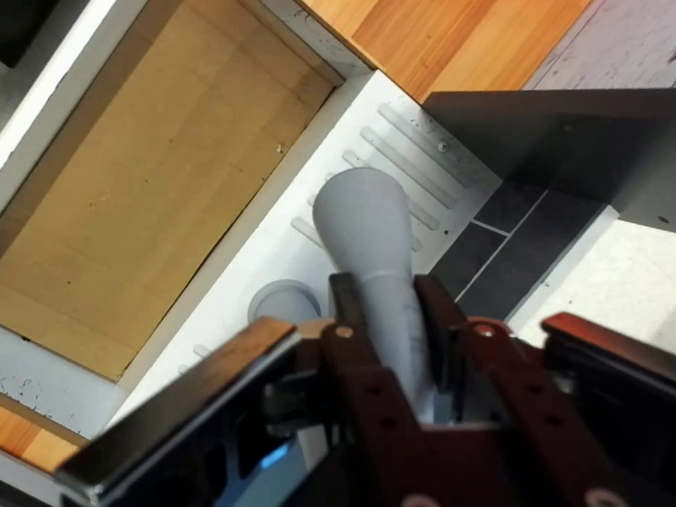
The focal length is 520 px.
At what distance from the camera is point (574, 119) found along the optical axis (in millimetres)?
203

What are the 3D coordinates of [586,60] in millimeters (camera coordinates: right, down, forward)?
(137, -107, 297)

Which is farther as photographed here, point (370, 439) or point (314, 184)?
point (314, 184)

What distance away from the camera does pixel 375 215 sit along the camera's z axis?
173 mm

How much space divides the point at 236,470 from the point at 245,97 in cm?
33.2

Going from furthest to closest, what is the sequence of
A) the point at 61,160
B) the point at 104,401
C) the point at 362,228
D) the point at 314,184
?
the point at 104,401
the point at 61,160
the point at 314,184
the point at 362,228

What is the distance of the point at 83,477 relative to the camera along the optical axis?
0.260 ft

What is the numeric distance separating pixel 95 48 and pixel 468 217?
26.0cm

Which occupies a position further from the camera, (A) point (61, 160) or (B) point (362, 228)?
(A) point (61, 160)

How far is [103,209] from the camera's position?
0.381m

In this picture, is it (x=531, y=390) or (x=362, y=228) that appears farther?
(x=362, y=228)

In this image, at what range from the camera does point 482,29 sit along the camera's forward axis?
1.053ft

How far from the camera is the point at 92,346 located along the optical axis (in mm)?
405

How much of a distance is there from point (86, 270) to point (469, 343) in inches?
13.70

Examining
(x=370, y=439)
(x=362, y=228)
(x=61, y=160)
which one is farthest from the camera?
(x=61, y=160)

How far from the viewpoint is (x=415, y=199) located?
0.339 m

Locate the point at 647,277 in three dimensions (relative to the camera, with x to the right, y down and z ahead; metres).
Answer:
(0.558, 0.044, 0.976)

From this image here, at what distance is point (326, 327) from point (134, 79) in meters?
0.307

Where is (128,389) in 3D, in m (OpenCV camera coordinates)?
(-0.146, 0.095, 0.350)

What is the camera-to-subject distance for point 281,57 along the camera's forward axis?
15.29 inches

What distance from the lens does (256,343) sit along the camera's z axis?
4.66 inches

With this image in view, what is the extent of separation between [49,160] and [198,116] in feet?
0.366

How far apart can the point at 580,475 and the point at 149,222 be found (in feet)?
1.209
